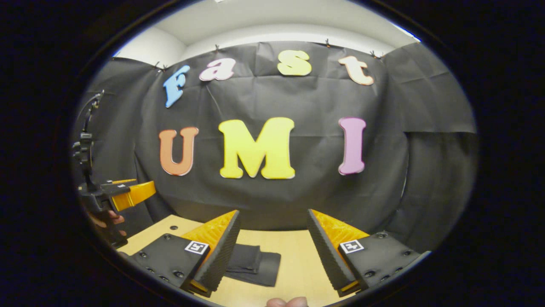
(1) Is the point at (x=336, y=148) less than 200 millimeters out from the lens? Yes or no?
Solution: No
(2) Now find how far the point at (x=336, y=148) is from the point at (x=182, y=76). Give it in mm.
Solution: 992 millimeters
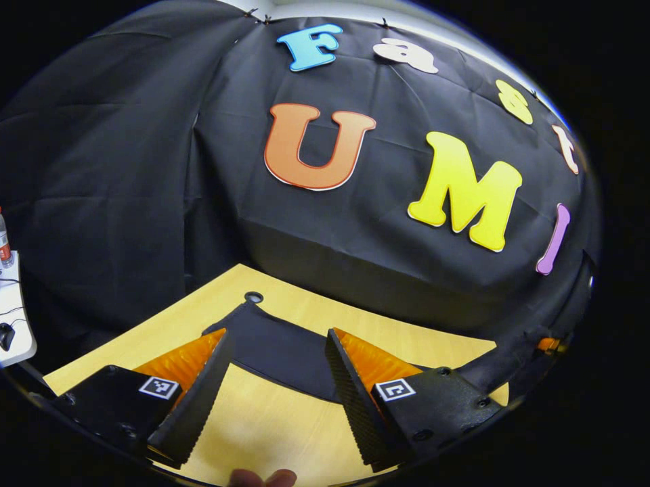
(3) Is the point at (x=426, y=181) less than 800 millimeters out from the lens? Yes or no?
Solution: Yes
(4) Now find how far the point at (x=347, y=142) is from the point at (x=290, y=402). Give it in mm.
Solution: 756 millimeters
